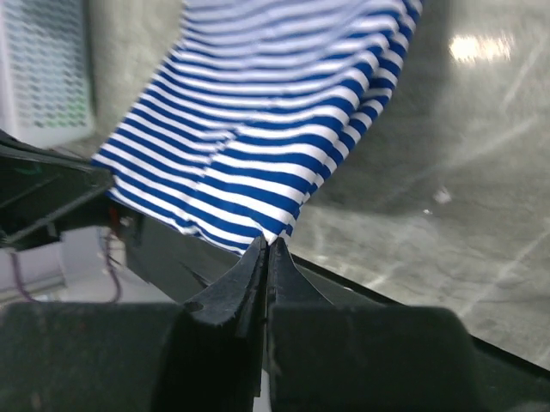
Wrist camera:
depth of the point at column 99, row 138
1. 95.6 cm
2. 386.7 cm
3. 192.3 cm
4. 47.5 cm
4. 47.5 cm
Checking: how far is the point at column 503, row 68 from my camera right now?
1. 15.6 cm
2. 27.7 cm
1. 15.6 cm
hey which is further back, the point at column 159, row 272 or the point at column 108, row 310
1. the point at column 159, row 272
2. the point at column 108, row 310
1. the point at column 159, row 272
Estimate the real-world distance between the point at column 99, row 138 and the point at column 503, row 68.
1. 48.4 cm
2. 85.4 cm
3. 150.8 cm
1. 48.4 cm
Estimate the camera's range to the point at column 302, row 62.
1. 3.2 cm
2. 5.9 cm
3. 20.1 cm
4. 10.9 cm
3. 20.1 cm
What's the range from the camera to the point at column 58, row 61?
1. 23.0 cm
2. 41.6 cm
2. 41.6 cm
